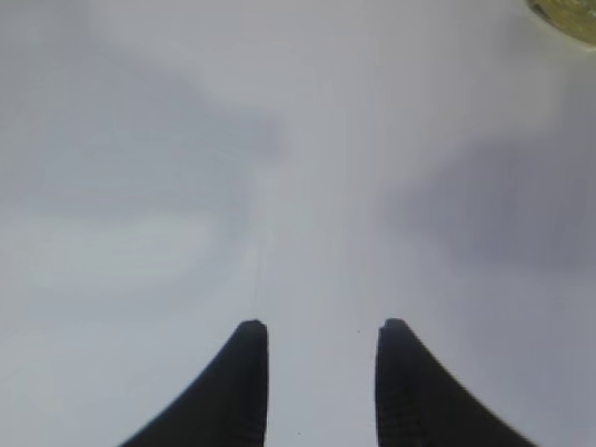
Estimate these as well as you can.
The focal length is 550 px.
Tell me how far into the scene pixel x=138, y=46 sits, measured from the camera. (in cm)
Approximately 26.1 centimetres.
From this vantage point, how far off is pixel x=58, y=317, in cm?
Approximately 26.1 centimetres.
How far away does pixel x=498, y=408 sit from the point where this was shot, in cm?
Approximately 28.4 centimetres.
What depth does the camera see pixel x=434, y=38 at, in cm?
Approximately 27.6 centimetres.
Find the depth of pixel x=567, y=162. (in cm)
Approximately 28.5 centimetres.
Distance of pixel x=186, y=164 from the lens, in cm?
Approximately 26.5 centimetres.
